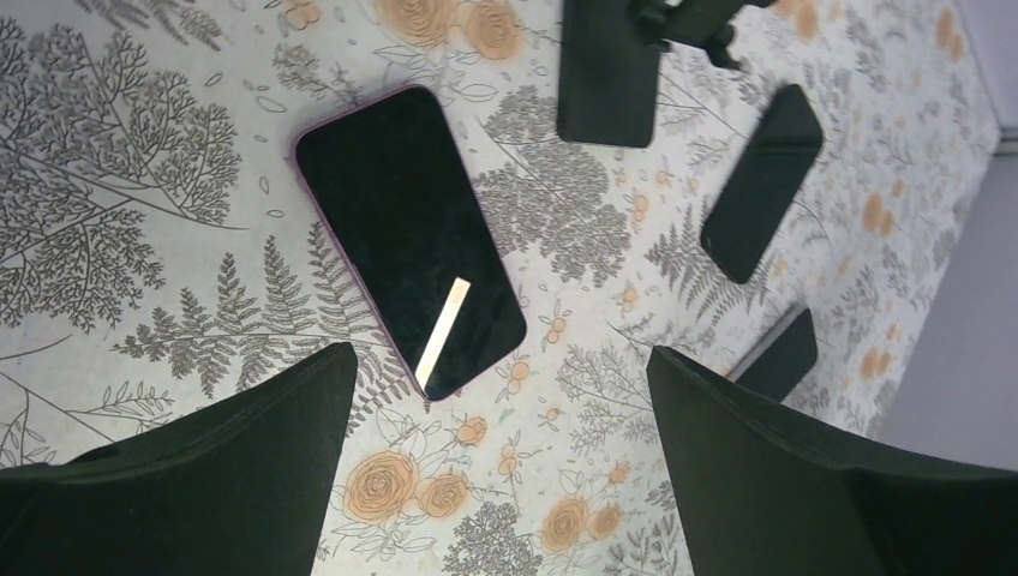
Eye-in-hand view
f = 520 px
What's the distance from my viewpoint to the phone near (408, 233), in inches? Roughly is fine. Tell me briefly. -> The camera sees the phone near (408, 233) at a depth of 9 in.
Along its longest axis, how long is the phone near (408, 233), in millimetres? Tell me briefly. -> In the real world, the longest dimension of the phone near (408, 233) is about 143 mm.
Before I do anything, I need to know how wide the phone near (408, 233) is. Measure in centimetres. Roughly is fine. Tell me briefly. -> In reality, the phone near (408, 233) is 7 cm wide.
